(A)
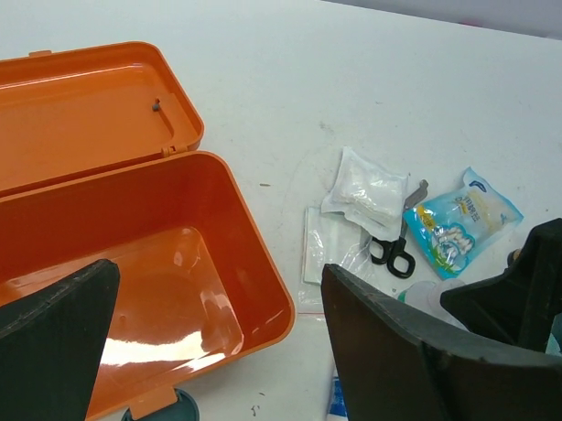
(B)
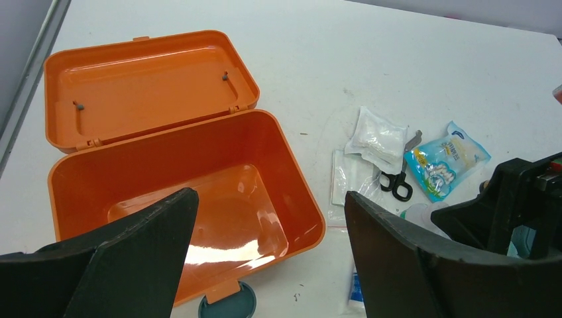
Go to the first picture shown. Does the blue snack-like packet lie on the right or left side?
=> Right.
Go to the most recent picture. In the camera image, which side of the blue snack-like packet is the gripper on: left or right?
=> Left.
